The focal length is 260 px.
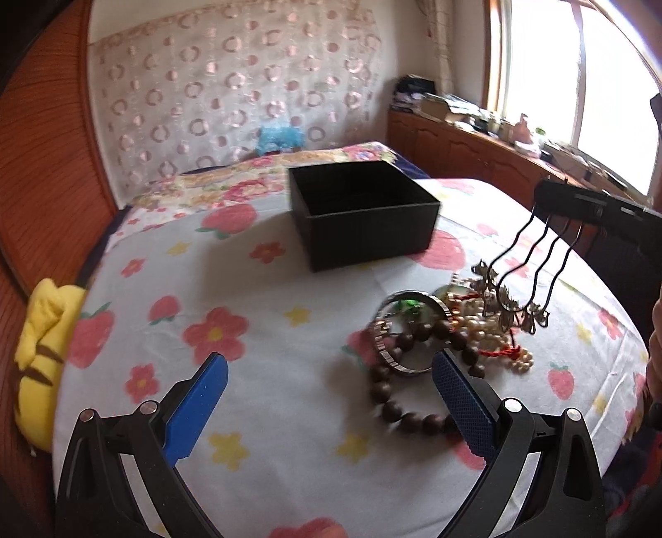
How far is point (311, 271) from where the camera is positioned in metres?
0.231

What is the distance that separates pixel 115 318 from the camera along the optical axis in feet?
0.607

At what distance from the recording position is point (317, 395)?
14.9cm

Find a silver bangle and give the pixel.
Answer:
(387, 331)

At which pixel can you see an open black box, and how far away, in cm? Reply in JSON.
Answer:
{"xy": [364, 215], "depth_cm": 20.0}

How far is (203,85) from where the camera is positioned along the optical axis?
128.2cm

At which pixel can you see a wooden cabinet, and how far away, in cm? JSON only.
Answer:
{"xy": [475, 152], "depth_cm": 122.6}

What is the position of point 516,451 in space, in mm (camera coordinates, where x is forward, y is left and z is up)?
(41, -48, -44)

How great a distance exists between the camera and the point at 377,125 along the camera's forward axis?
6.372 feet

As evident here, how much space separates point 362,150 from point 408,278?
1322 mm

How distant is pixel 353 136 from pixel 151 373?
2.258 metres

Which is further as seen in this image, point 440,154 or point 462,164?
point 440,154

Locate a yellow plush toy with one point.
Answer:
[39,352]

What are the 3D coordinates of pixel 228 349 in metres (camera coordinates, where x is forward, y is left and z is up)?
(0.172, 0.075, -0.050)

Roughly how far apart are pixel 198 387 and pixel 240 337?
0.339ft

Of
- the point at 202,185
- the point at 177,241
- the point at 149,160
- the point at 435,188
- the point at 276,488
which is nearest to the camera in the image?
the point at 276,488

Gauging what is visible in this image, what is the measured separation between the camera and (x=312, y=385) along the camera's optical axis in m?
0.154

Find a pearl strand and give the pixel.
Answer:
(488, 331)

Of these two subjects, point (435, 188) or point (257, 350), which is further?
point (435, 188)

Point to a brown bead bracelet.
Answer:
[396, 380]

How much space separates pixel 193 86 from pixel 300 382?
2110mm

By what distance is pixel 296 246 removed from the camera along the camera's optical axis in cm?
26.0

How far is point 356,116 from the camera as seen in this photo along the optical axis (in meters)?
1.826
